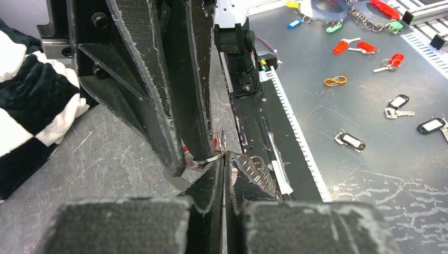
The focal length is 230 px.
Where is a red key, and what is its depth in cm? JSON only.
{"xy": [363, 44], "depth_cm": 58.6}
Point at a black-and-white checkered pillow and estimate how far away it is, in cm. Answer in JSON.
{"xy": [42, 96], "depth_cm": 51.7}
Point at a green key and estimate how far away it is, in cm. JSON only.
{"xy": [332, 28], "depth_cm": 63.9}
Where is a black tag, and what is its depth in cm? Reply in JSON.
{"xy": [399, 101], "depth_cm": 47.2}
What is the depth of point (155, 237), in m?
0.030
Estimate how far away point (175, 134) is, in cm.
10.5
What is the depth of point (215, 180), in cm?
9.8
